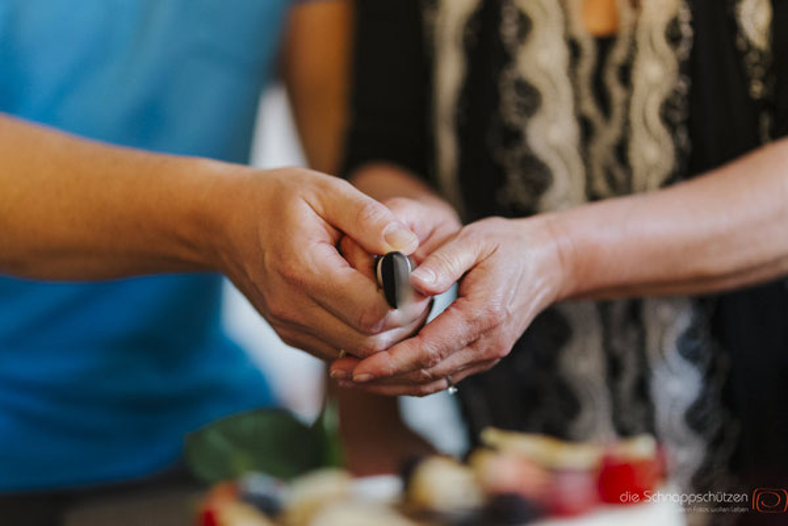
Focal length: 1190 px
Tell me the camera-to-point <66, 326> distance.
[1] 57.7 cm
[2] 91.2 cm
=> [2] 91.2 cm
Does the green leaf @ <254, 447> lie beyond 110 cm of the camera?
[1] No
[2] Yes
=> [1] No
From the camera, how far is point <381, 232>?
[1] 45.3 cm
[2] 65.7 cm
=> [2] 65.7 cm
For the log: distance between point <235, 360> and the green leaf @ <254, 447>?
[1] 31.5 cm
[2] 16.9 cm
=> [1] 31.5 cm
